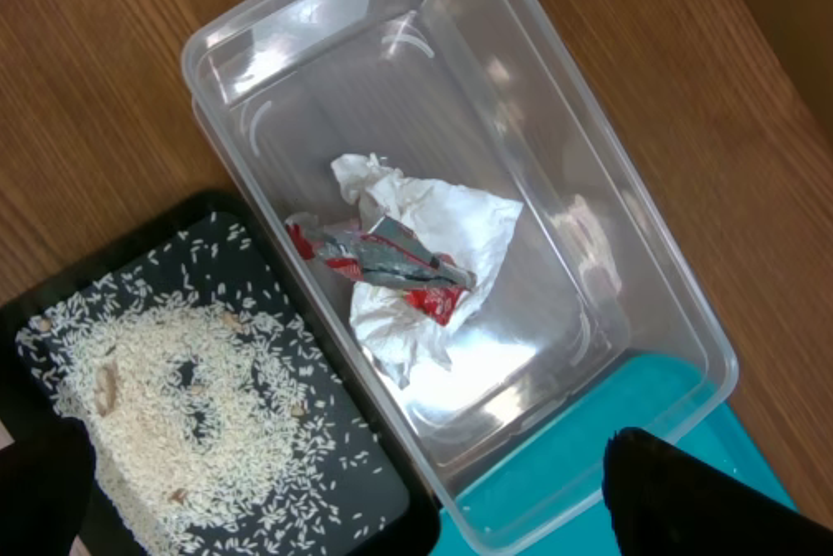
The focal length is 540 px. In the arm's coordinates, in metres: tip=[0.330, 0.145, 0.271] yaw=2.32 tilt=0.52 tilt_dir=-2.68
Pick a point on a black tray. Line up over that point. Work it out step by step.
Black tray: pixel (17, 393)
Going straight down, the gripper lands at: (284, 324)
Gap right in the picture: about -0.169 m
Gap up in the picture: about -0.044 m
Picture right, in the arm's axes = (cos(yaw), sin(yaw)) = (cos(2.32), sin(2.32)) = (-0.681, 0.732)
Picture up, in the arm's axes = (-sin(yaw), cos(yaw)) = (-0.732, -0.681)
Move = gap right * picture right + gap up * picture up = -0.169 * (-0.681, 0.732) + (-0.044) * (-0.732, -0.681) = (0.147, -0.094) m
New position = tip + move = (0.330, 0.145) + (0.147, -0.094) = (0.477, 0.051) m
Distance to move = sqrt(0.147^2 + (-0.094)^2) = 0.174 m
Lined up before moving (within 0.02 m)? 0.174 >= 0.02, so no
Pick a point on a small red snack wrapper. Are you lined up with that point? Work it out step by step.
Small red snack wrapper: pixel (380, 257)
Going straight down, the gripper lands at: (284, 324)
Gap right in the picture: about 0.045 m
Gap up in the picture: about 0.043 m
Picture right, in the arm's axes = (cos(yaw), sin(yaw)) = (cos(2.32), sin(2.32)) = (-0.681, 0.732)
Picture up, in the arm's axes = (-sin(yaw), cos(yaw)) = (-0.732, -0.681)
Move = gap right * picture right + gap up * picture up = 0.045 * (-0.681, 0.732) + 0.043 * (-0.732, -0.681) = (-0.062, 0.004) m
New position = tip + move = (0.330, 0.145) + (-0.062, 0.004) = (0.268, 0.149) m
Distance to move = sqrt((-0.062)^2 + 0.004^2) = 0.062 m
Lined up (within 0.02 m)? 0.062 >= 0.02, so no
